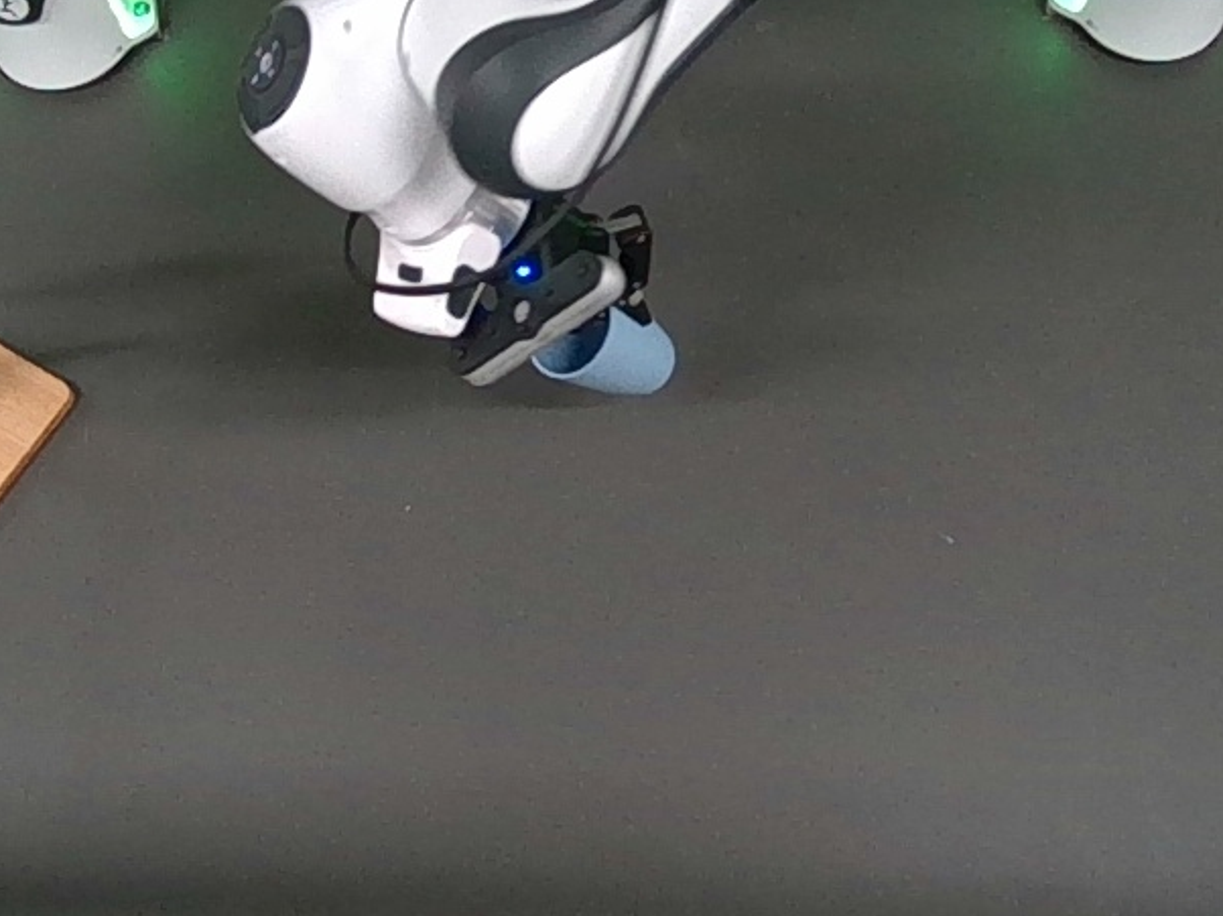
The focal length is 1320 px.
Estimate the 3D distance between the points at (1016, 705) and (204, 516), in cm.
67.3
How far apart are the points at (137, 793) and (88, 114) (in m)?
0.64
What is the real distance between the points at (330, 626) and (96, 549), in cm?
21.0
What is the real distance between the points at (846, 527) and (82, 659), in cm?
62.8
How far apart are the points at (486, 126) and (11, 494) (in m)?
0.69
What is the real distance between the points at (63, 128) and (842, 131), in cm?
72.8
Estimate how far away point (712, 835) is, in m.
1.00
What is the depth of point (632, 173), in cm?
120.2
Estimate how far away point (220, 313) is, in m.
1.17
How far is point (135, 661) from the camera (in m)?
1.07
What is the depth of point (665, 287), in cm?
116.7
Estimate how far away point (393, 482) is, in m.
1.11
